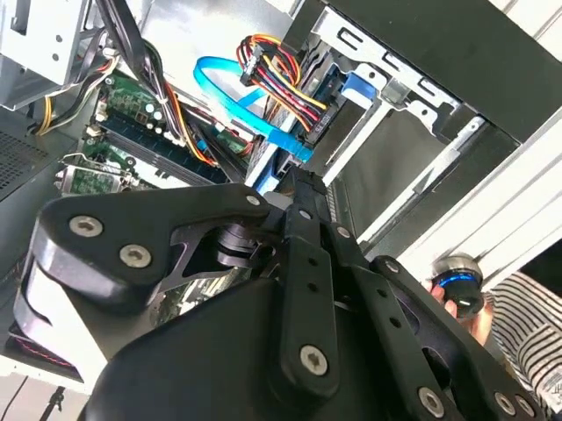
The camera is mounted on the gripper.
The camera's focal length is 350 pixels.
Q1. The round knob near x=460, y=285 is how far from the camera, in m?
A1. 0.425 m

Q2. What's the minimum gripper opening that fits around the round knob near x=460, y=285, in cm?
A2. 7.6 cm

